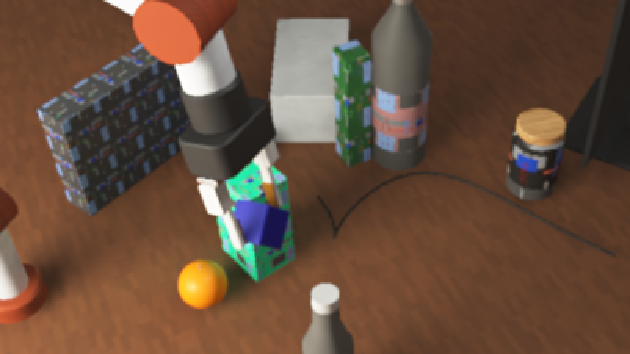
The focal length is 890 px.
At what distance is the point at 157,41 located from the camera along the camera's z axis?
78.3 cm

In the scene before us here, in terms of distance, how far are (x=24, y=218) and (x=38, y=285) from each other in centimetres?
17.8

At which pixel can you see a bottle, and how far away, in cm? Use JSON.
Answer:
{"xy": [400, 83], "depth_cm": 130.9}

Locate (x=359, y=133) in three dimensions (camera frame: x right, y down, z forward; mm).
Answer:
(71, -68, 1403)

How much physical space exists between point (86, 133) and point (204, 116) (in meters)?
0.529

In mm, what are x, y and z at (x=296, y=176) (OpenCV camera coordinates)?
(-28, -1, 1433)

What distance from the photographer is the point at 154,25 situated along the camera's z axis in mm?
772

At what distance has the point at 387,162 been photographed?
142.6 cm

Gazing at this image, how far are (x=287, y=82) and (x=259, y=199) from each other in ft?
1.080

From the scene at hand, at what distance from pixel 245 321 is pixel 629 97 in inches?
30.96

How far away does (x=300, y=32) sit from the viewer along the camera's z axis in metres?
1.549

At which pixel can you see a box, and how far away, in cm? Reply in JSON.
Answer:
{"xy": [353, 102], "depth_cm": 135.3}

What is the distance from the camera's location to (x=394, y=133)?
1.380m

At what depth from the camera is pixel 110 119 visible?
4.359ft

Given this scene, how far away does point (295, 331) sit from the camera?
1.214 m

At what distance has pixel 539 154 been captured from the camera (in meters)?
1.294
